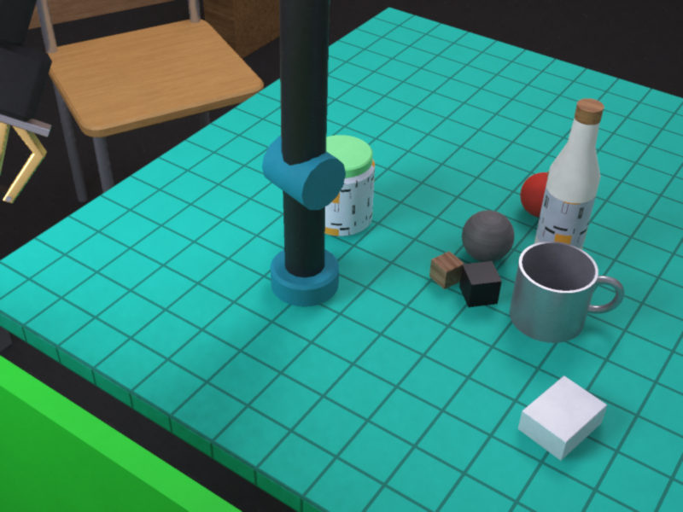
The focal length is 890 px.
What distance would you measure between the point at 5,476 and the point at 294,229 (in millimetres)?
408

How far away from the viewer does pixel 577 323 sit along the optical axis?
1.033 m

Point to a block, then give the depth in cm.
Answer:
[446,270], 109.2 cm

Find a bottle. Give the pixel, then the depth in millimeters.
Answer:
(573,181), 1043 millimeters

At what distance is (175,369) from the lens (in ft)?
3.280

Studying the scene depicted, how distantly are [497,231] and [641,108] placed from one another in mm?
501

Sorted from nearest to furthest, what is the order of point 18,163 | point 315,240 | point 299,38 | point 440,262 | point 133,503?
point 133,503, point 299,38, point 315,240, point 440,262, point 18,163

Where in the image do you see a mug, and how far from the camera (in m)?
(552, 306), 1.006 m

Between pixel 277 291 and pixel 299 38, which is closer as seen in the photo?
pixel 299 38

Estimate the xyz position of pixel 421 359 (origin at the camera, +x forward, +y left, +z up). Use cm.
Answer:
(101.8, -9.1, -11.9)

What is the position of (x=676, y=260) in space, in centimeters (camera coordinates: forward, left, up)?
(116.0, -43.7, -0.6)

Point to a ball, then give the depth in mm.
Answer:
(487, 235), 1105 mm

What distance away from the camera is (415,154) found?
4.383 feet

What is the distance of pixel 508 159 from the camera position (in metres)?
1.332

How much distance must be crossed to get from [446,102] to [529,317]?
1.745ft

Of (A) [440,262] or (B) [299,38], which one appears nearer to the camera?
(B) [299,38]

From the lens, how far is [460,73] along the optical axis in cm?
152.8

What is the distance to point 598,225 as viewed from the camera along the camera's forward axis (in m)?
1.213

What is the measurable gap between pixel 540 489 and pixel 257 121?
754 mm

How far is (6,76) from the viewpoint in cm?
67.9

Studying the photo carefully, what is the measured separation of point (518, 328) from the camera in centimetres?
105.6
